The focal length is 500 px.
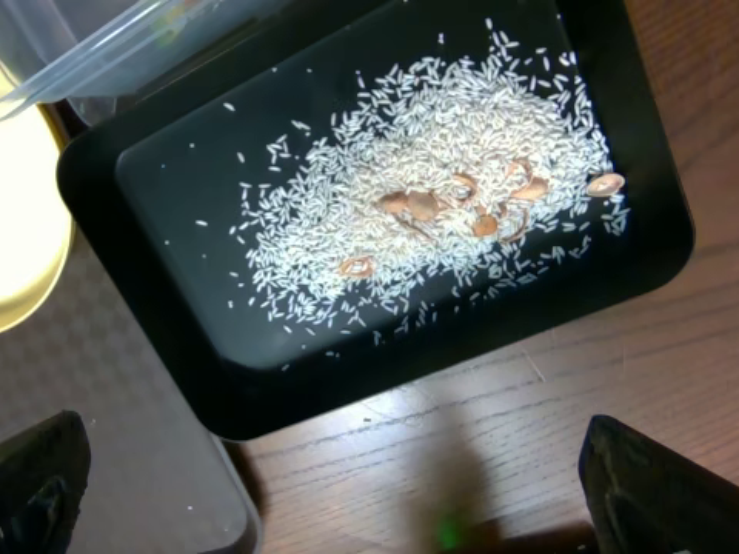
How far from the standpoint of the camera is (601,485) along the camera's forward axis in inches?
3.63

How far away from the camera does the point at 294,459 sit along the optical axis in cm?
33.4

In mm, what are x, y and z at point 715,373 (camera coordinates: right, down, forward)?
(199, 56, 305)

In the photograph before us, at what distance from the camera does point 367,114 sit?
0.261m

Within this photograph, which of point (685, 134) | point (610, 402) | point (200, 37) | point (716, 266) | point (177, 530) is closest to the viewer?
point (200, 37)

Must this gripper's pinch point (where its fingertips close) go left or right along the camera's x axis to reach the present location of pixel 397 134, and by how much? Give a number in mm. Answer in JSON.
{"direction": "right", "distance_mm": 23}

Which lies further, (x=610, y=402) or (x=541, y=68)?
(x=610, y=402)

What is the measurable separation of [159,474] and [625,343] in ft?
1.025

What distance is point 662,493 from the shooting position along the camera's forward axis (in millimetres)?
76

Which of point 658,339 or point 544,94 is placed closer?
point 544,94

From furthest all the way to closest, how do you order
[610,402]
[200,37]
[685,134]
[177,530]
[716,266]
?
[177,530], [610,402], [716,266], [685,134], [200,37]

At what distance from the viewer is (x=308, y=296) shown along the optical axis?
11.57 inches

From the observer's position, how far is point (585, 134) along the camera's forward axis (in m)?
0.262

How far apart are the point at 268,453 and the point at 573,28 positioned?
0.303 metres

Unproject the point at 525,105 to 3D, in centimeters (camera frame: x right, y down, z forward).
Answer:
(7.8, -8.7, 25.8)

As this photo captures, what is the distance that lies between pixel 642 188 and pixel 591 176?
2.4 centimetres

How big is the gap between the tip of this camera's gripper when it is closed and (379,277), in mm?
197

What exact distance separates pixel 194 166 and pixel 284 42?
83 millimetres

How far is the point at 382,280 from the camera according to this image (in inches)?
11.37

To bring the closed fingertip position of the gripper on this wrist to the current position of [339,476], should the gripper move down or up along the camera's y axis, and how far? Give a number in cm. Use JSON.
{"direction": "down", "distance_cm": 10.0}

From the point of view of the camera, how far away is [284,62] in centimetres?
25.5

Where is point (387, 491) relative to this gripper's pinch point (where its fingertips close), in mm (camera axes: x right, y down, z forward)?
(19, 111, 245)

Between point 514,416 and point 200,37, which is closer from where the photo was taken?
point 200,37

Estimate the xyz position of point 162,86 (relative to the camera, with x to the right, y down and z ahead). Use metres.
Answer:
(-0.103, -0.095, 0.239)

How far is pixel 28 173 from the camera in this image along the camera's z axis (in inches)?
10.76

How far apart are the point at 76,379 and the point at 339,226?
8.07 inches

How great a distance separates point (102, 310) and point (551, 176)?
0.898 feet
